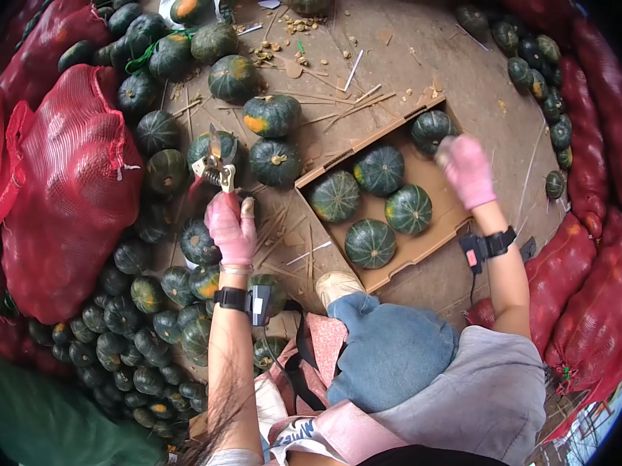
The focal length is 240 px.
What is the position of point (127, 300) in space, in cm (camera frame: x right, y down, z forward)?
(-45.7, 17.1, 45.0)

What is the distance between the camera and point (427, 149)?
40.6 cm

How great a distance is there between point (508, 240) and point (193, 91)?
63.2 cm

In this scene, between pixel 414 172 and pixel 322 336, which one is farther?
pixel 414 172

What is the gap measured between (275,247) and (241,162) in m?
0.191

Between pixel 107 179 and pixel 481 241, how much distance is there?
55.7 centimetres

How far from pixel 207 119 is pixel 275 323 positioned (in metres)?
0.506

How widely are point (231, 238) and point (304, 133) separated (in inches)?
9.73

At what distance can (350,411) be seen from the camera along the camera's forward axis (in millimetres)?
156

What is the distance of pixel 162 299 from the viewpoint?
0.489 m

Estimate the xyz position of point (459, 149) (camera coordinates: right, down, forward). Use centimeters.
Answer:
(23.7, -13.1, 30.7)

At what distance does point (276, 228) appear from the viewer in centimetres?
49.0

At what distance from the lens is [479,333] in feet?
0.618

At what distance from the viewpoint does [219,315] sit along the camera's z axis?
34.4 cm

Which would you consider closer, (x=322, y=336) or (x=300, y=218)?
(x=322, y=336)

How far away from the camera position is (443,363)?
0.572 feet

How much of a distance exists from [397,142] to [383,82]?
0.132 meters

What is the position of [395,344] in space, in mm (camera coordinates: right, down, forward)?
(80, 104, 196)

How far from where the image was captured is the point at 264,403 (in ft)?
1.328

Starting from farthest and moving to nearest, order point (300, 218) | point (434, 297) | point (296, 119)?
point (434, 297)
point (300, 218)
point (296, 119)

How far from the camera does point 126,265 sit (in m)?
0.395

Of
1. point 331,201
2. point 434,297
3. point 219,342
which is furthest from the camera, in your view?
point 434,297

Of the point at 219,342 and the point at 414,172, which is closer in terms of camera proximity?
the point at 219,342
